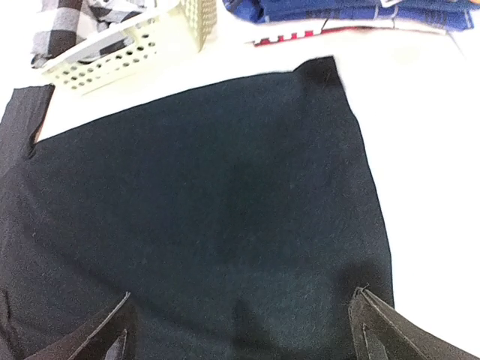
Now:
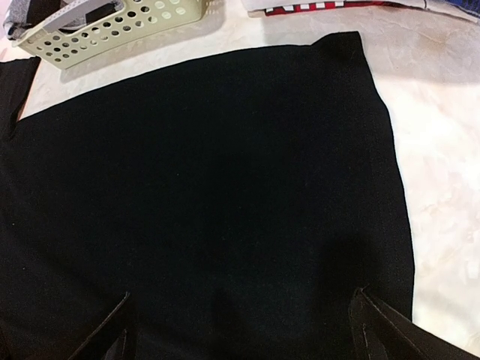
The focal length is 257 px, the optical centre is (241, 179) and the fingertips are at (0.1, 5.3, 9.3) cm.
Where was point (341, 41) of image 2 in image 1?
[318, 66]
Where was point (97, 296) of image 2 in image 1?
[113, 293]
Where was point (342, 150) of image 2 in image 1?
[320, 158]
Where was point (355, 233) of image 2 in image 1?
[336, 227]
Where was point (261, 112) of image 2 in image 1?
[252, 130]
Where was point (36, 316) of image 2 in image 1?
[50, 317]
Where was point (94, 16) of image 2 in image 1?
[108, 50]
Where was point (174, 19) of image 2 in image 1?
[176, 52]
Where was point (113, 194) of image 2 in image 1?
[129, 203]
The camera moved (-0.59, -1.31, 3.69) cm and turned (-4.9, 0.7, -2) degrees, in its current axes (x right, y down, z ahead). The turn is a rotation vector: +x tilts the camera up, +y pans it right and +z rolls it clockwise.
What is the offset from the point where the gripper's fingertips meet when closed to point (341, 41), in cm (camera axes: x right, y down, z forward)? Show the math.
Match in image 1: (318, 66)
Lens distortion: too large to triangulate
Depth ≈ 18.5 cm
Right of the camera ≈ 8.6 cm
Down from the camera ≈ -11.8 cm
Offset = (right, down, depth) - fingertips = (8.6, -11.8, 18.5) - (0.1, 5.3, 9.3) = (8.5, -17.1, 9.2) cm
If I closed now, would that point be between the fingertips? no
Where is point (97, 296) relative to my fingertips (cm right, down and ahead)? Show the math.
Match in image 1: (113, 293)
Lens distortion: too large to triangulate
Depth ≈ 17.8 cm
Right of the camera ≈ -12.2 cm
Down from the camera ≈ 10.0 cm
Offset = (right, down, depth) - fingertips = (-12.2, 10.0, 17.8) - (0.1, 5.3, 9.3) = (-12.3, 4.7, 8.5) cm
If I closed now, would that point be between the fingertips? no
